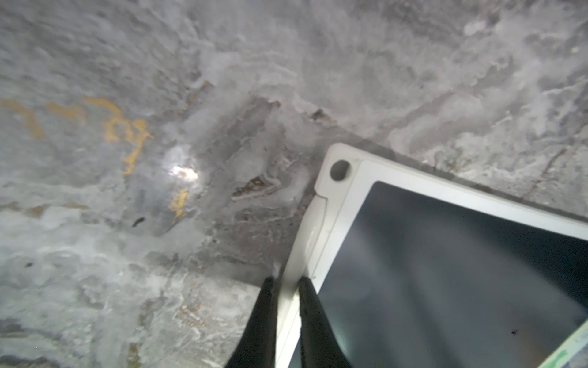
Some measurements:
[request] For the spot at <126, 163> and the spot at <460, 327>, which is farther from the camera?
[reply] spot at <460, 327>
[request] Estimate the distance from the camera to the spot at <94, 307>. [mm]
[reply] 83
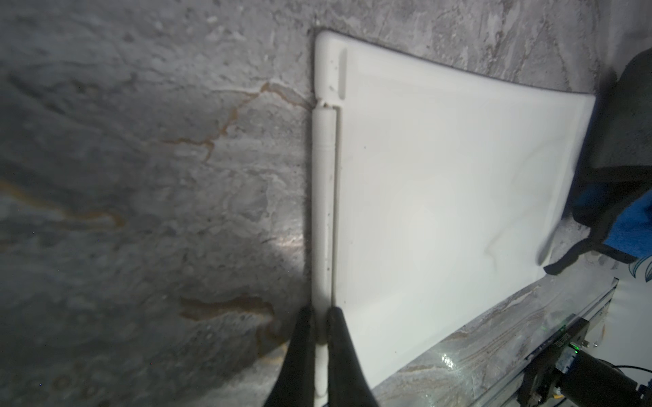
[request] For the spot at <286, 346> and the spot at <409, 373>, which is farther from the camera?
[reply] spot at <409, 373>
[request] Estimate the distance from the camera to the spot at <236, 252>. [mm]
[reply] 73
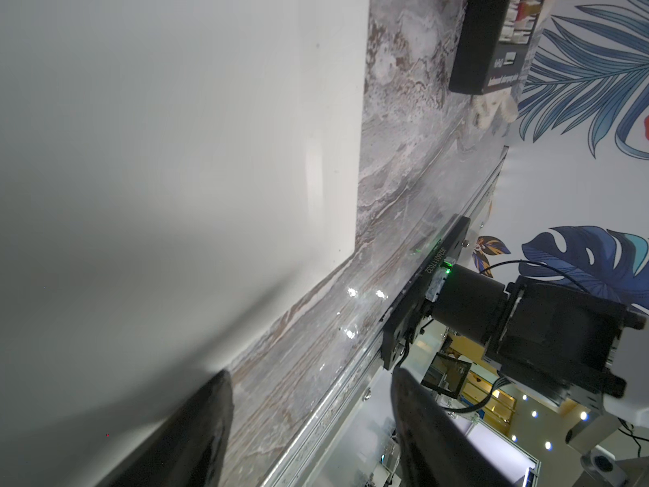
[request] For the spot at <108, 227> and the spot at <516, 44>, which is farther from the camera?
[reply] spot at <516, 44>
[request] Estimate the distance from the camera to the spot at <483, 224>. [mm]
[reply] 554
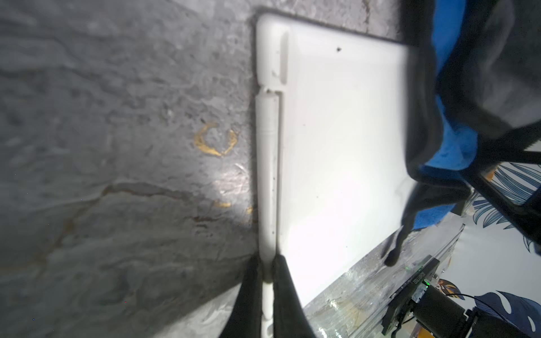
[request] For the spot at <449, 270> and the spot at <440, 299>, which is farther from the camera?
[reply] spot at <449, 270>
[request] Estimate the distance from the camera to the spot at <193, 193>. [mm]
[reply] 63
